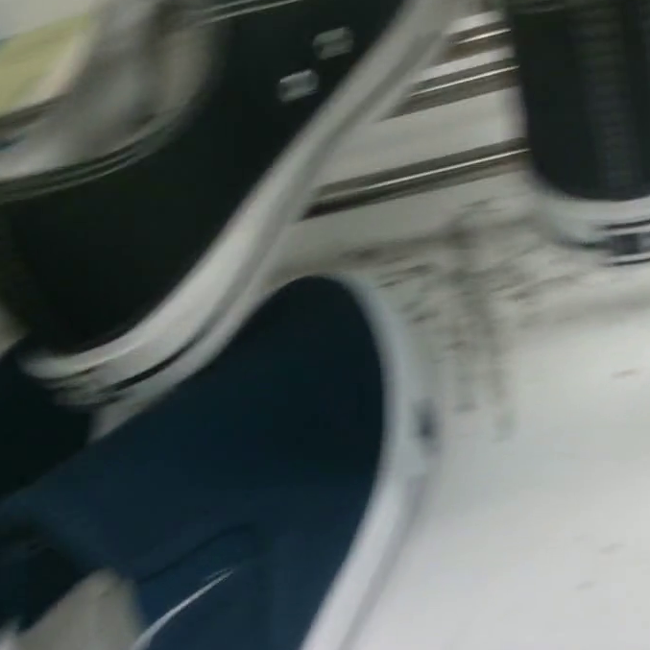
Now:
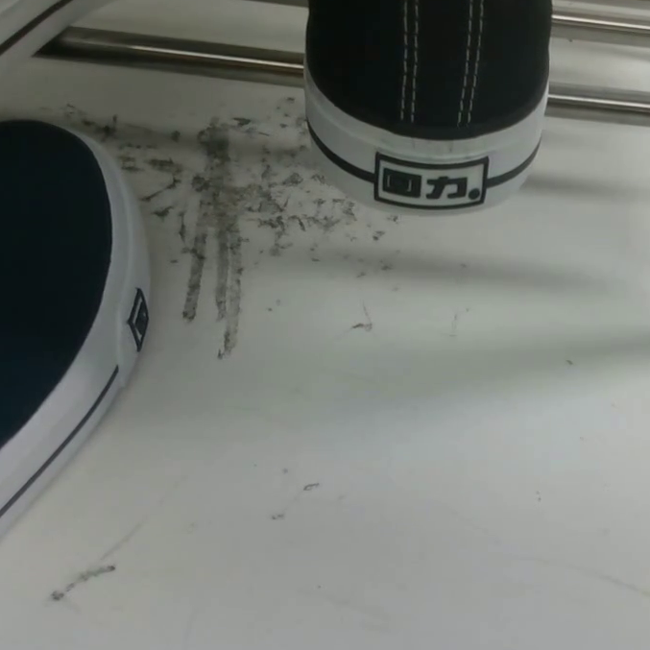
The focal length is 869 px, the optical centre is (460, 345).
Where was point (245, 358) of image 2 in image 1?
[530, 435]
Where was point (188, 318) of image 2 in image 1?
[467, 410]
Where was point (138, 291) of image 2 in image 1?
[419, 403]
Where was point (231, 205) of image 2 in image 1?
[482, 290]
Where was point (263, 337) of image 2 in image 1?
[541, 411]
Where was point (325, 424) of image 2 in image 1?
[619, 482]
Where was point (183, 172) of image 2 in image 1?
[435, 271]
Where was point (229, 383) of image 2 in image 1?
[523, 463]
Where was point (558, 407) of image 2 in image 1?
out of view
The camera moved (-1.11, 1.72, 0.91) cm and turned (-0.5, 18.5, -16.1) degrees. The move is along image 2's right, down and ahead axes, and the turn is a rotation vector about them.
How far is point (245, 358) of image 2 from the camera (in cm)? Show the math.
Same point in image 1: (530, 435)
Lens distortion: small
Corrected for the turn = (530, 435) rotated by (0.5, -18.5, 16.1) degrees = (221, 406)
Shift in y = 406 − 358 = 48 px
Pixels from centre = 406 − 345 = 61 px
Depth = (focal length × move down − pixels from centre × move ahead) / shift = (869 × 1.72 − 61 × 0.91) / 48 = (1494.68 − 55.51) / 48 = 1439.17 / 48 = 30.0 cm
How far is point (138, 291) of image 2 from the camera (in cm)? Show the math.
Same point in image 1: (419, 403)
Lens distortion: small
Corrected for the turn = (419, 403) rotated by (0.5, -18.5, 16.1) degrees = (112, 343)
Shift in y = 343 − 291 = 52 px
Pixels from centre = 343 − 345 = -2 px
Depth = (focal length × move down − pixels from centre × move ahead) / shift = (869 × 1.72 − (-2) × 0.91) / 52 = (1494.68 − (-1.82)) / 52 = 1496.5 / 52 = 28.8 cm
